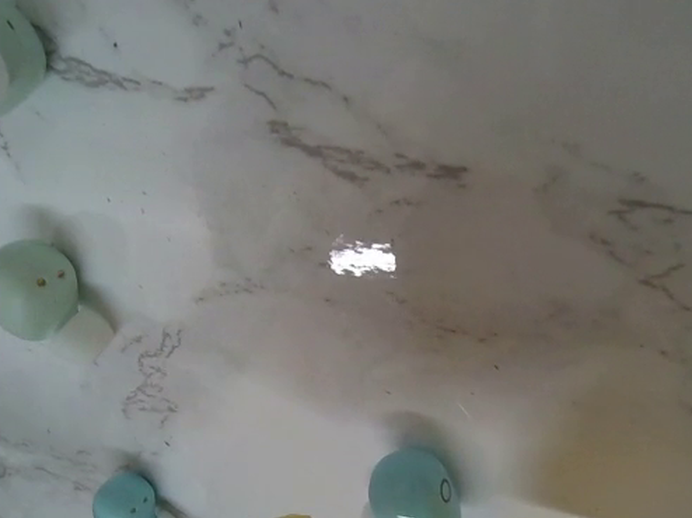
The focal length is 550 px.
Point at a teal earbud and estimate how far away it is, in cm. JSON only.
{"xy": [415, 500], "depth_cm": 9.6}
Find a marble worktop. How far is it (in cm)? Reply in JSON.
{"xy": [587, 202], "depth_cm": 6.7}
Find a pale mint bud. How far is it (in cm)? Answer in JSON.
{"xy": [31, 289], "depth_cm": 10.5}
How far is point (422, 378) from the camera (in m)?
0.09
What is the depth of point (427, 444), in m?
0.10
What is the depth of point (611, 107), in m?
0.06
